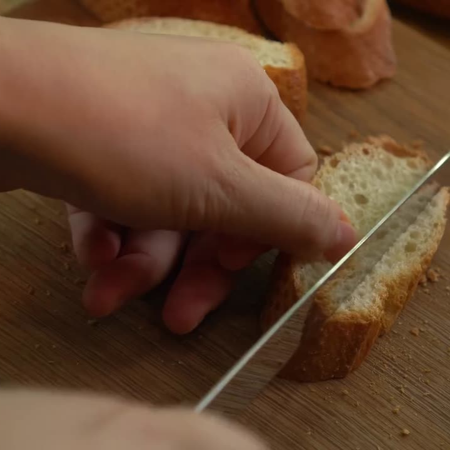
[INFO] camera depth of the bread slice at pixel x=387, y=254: 38cm
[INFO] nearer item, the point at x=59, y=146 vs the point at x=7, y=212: The point at x=59, y=146
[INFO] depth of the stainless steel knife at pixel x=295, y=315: 33cm
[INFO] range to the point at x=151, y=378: 36cm
